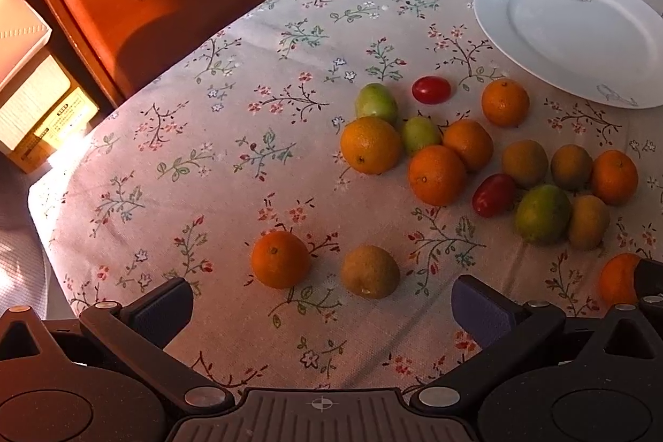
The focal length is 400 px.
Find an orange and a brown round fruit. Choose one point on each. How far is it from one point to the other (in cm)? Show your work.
Orange: pixel (436, 170), depth ≈ 20.4 cm
Brown round fruit: pixel (523, 158), depth ≈ 20.4 cm
Offset across the image ≈ 5.3 cm
Depth offset = 20.4 - 20.4 = 0.0 cm
Distance = √(offset across the image² + depth offset²) = √(5.3² + 0.0²) = 5.3 cm
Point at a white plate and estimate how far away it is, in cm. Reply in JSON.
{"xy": [577, 30], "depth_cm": 27.8}
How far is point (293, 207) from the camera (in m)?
0.237
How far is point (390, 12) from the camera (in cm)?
33.5
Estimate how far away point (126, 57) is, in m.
0.315
